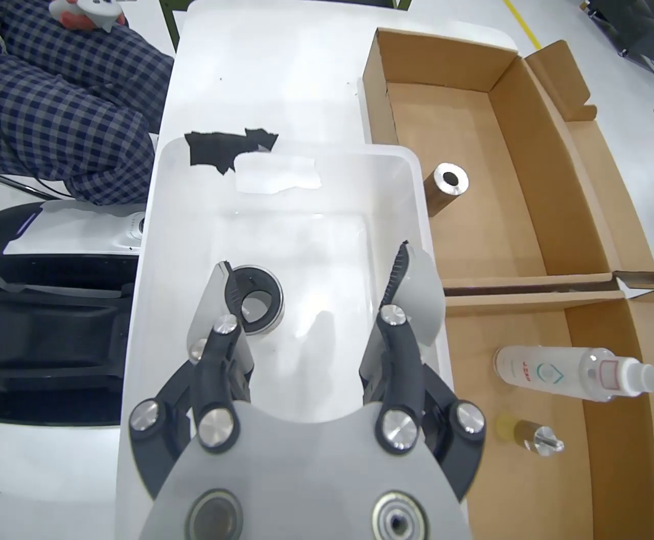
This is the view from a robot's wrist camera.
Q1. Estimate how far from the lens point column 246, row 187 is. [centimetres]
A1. 23.0 centimetres

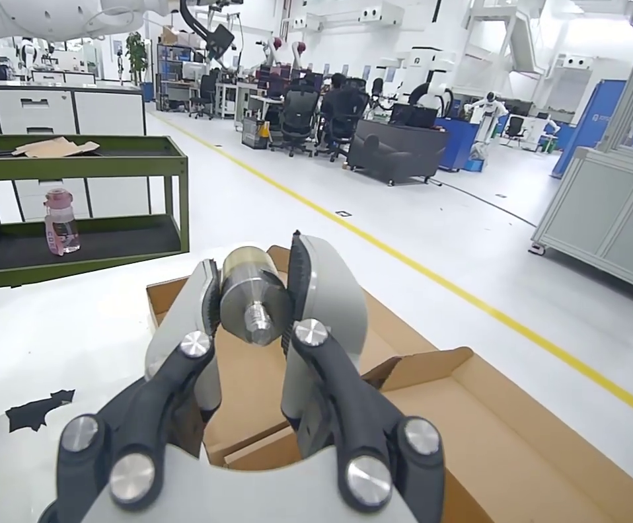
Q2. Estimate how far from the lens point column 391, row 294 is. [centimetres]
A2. 185.9 centimetres

